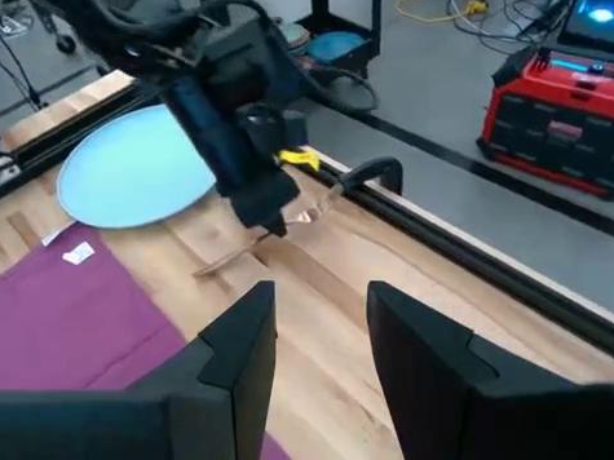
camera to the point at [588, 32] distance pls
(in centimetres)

214.2

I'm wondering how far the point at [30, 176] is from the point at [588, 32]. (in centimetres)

254.4

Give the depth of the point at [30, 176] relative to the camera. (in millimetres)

625

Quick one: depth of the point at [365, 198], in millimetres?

526

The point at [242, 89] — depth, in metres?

0.365

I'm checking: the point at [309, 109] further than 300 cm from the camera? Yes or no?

No.

